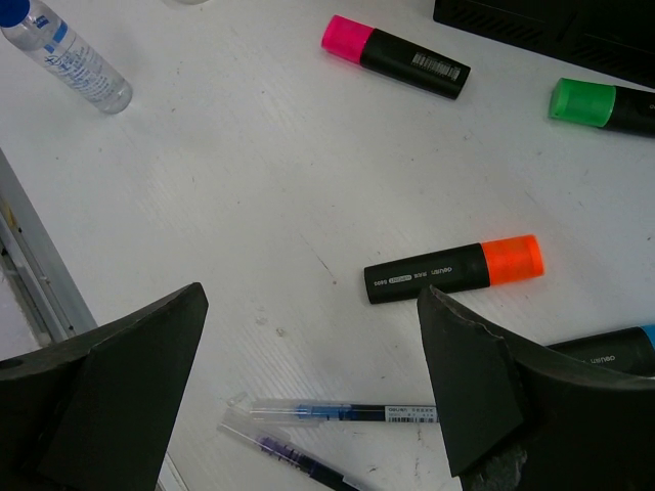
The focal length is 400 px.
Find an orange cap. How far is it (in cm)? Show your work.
Location: (515, 260)
Opposite edges: (488, 264), (541, 253)
Apparent span = √((541 - 488)² + (264 - 253)²) = 54 px
Real span ≈ 3.1 cm
Distance = focal length × real span / apparent span = 400 × 3.1 / 54 = 23.0 cm
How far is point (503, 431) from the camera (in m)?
0.081
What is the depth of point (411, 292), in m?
0.245
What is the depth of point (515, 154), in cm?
26.2
